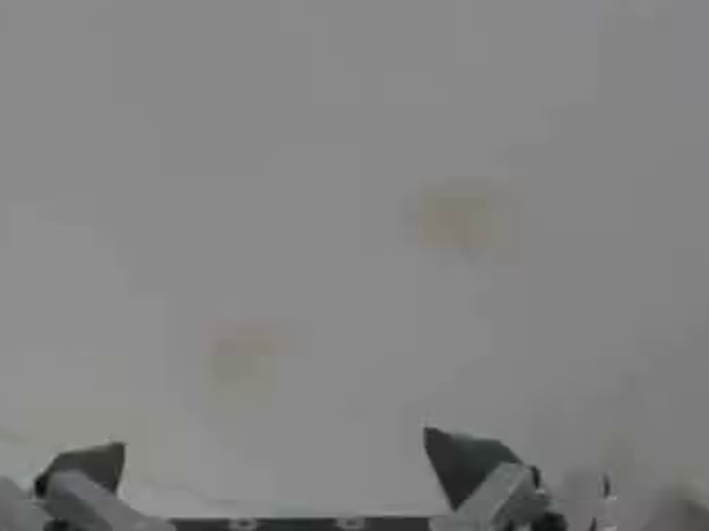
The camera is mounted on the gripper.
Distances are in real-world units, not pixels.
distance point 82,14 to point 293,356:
352 millimeters
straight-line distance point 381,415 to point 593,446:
202 millimeters
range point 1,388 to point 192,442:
183 millimeters
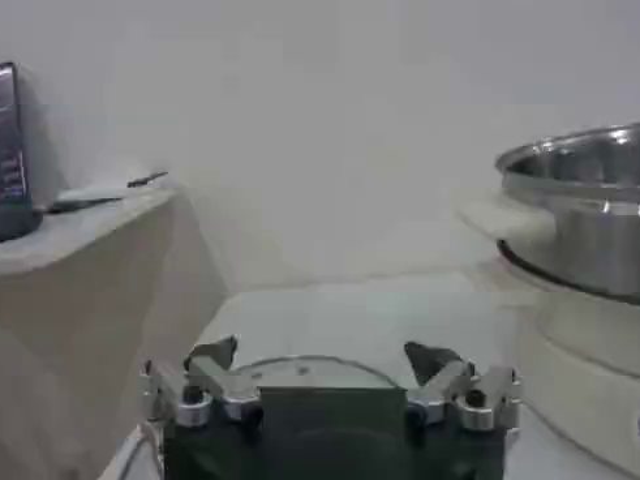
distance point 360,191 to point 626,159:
359 millimeters
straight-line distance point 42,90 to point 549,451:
877 millimeters
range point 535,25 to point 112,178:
707 millimeters
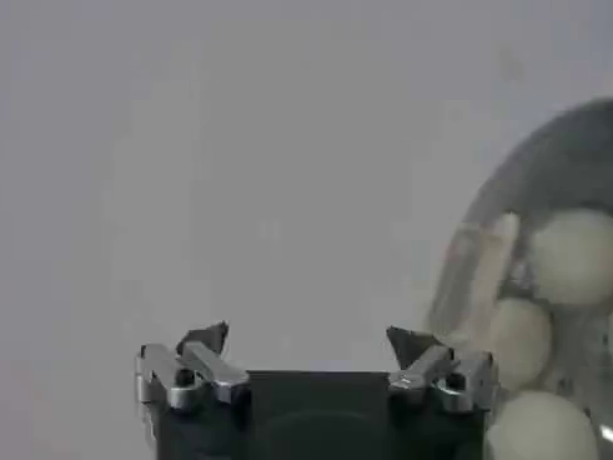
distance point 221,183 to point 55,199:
249 millimeters
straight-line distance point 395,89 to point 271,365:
449 millimeters
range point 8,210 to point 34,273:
100 millimeters
